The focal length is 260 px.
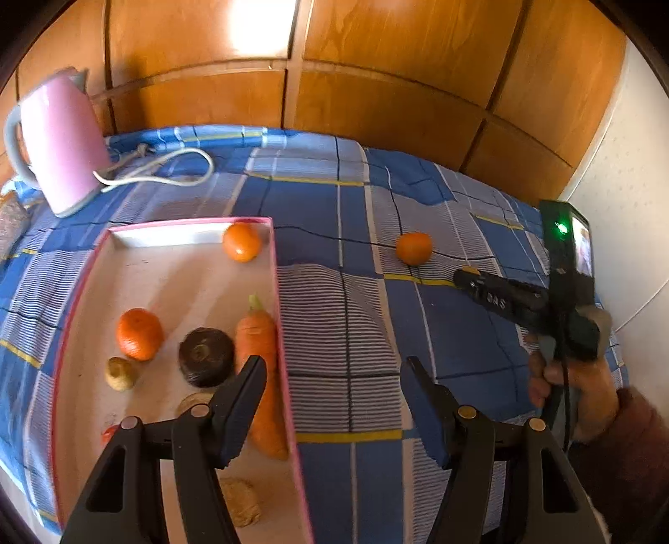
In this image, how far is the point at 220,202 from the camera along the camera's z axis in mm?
282

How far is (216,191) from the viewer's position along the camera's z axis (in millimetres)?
293

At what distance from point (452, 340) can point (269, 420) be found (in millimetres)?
180

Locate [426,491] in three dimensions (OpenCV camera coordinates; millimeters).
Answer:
(70, 148, 139)

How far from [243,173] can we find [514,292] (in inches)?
13.85

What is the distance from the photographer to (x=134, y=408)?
0.13 metres

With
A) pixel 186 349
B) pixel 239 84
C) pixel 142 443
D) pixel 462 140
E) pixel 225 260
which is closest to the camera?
pixel 142 443

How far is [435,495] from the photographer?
0.14 metres

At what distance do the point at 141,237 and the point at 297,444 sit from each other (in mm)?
246

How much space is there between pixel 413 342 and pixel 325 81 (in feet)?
1.42

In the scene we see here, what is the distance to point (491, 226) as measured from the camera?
0.37 metres

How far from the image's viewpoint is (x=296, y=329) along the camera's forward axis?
207 mm

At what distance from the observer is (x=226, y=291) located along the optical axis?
211 mm

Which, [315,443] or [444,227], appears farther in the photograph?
[444,227]

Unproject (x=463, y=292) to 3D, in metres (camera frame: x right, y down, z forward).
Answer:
(0.150, 0.001, 0.270)

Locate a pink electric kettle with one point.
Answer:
(63, 142)

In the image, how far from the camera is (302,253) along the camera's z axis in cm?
26.0

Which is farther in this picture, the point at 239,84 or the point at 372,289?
the point at 239,84
